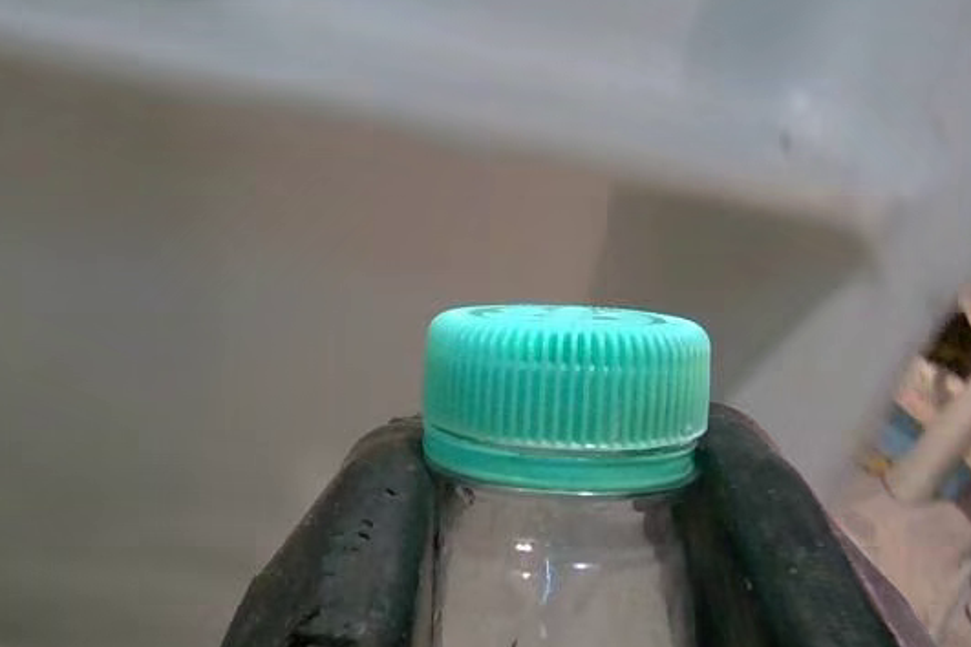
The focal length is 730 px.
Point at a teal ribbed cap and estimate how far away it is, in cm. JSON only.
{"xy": [560, 399], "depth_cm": 7.3}
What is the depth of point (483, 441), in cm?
7.6
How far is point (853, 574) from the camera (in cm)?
6.2
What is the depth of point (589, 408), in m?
0.073
